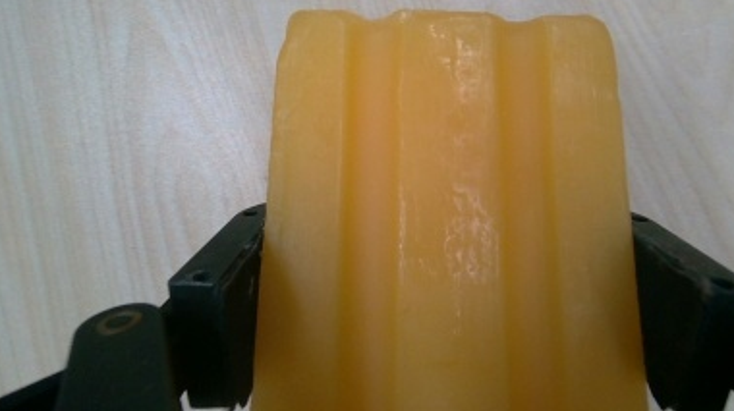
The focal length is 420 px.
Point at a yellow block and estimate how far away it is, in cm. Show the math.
Location: (451, 224)
Edges: (267, 219), (630, 219)
Apparent size = 630 - 267 = 363 px
Physical size ≈ 6.7 cm
Depth = focal length * physical size / apparent size = 420 * 6.7 / 363 = 7.8 cm
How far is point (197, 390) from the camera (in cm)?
6.7
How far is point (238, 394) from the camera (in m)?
0.069
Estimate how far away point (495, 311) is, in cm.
7.3
